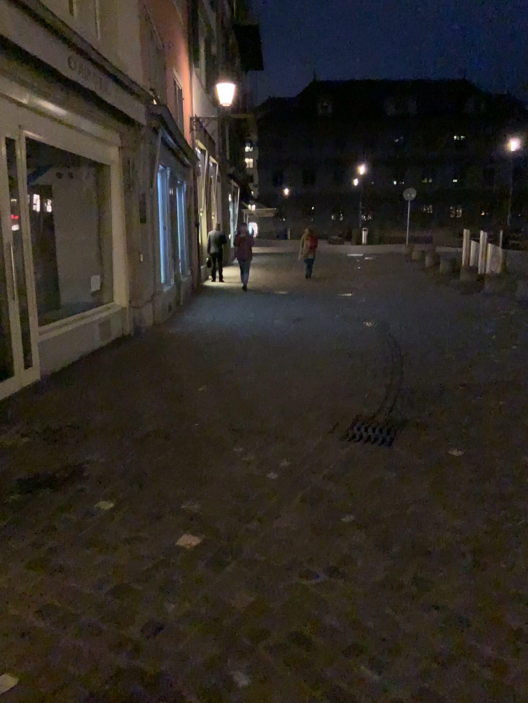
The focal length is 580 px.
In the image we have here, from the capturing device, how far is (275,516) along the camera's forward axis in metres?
2.93

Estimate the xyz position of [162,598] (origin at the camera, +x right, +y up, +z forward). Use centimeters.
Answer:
(-38, -97, 222)

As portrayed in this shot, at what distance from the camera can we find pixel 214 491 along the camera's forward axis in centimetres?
321

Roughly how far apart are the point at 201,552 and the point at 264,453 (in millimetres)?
1319

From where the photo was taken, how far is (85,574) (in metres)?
2.39

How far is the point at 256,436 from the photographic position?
416cm

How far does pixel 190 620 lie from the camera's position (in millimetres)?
2086

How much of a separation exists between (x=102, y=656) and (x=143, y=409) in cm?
292

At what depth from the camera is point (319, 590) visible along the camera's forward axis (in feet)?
7.47

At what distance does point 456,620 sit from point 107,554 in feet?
4.73

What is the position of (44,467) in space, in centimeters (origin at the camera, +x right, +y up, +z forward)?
(-133, -75, 355)

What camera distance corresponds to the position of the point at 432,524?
2.85m

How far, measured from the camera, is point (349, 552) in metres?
2.58

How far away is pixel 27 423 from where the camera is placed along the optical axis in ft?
14.3

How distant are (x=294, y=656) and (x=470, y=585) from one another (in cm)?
84

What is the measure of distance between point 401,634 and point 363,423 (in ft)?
8.33

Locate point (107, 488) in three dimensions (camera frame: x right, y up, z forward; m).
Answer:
(-0.86, -0.80, 3.23)
